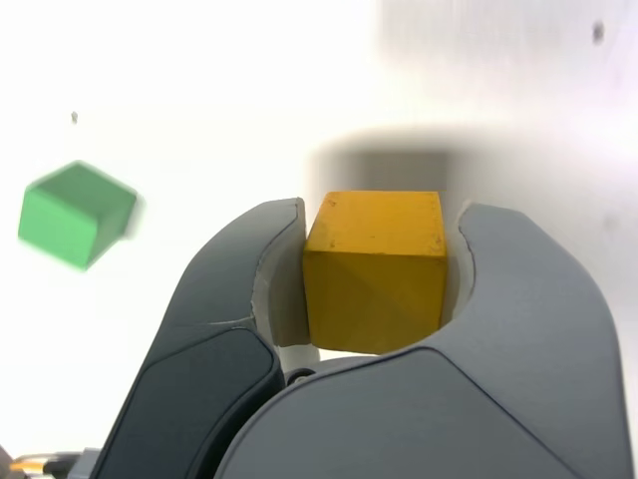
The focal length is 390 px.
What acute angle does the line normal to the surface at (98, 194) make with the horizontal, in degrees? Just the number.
1
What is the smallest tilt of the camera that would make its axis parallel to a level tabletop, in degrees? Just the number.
58
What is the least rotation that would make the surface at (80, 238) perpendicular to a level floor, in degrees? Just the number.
88
